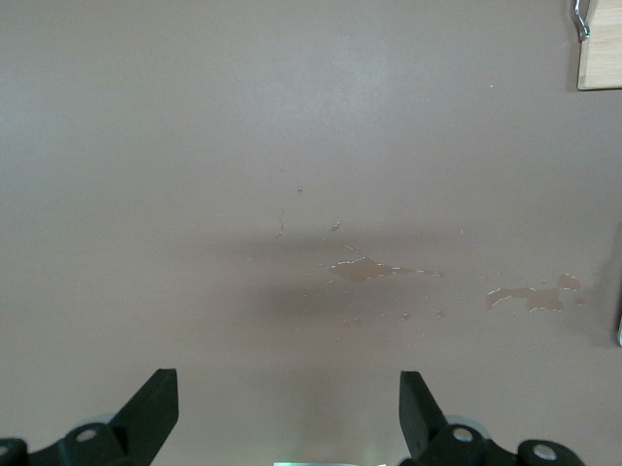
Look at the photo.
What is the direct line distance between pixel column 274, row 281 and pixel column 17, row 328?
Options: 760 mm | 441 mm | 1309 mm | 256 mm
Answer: 441 mm
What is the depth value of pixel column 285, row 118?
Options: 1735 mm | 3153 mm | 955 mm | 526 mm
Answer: 526 mm
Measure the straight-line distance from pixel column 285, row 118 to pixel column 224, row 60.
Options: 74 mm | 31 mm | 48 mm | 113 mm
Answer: 113 mm
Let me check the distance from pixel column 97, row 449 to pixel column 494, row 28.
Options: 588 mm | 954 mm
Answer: 588 mm
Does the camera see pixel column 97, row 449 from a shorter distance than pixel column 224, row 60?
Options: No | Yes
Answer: Yes
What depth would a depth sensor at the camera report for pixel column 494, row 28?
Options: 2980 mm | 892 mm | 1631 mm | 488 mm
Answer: 488 mm
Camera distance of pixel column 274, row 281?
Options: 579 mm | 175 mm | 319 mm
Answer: 579 mm
